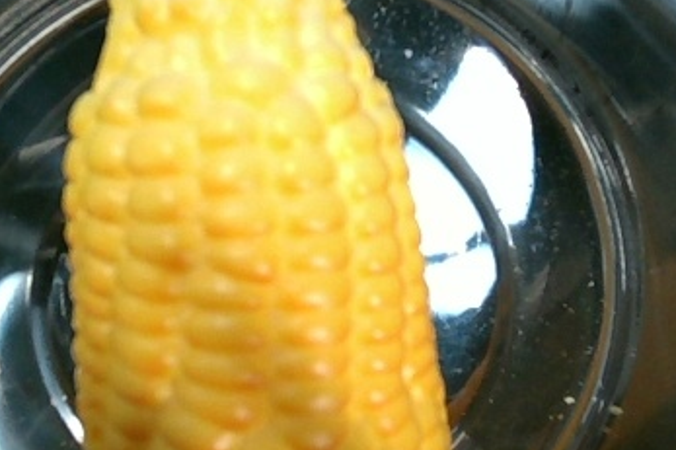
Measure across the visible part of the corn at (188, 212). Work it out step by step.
Actual size ≈ 4.4 cm
Endpoints: (64, 223), (412, 195)
Apparent size = √((412 - 64)² + (223 - 195)²) = 349 px
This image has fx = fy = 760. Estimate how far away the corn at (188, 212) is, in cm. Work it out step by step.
Distance = focal length · actual size / apparent size = 760 · 4.4 / 349 = 9.6 cm
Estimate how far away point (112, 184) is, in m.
0.088
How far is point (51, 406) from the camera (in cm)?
18.3
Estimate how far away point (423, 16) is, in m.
0.173
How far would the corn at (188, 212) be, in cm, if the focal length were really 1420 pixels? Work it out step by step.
Distance = focal length · actual size / apparent size = 1420 · 4.4 / 349 = 17.9 cm
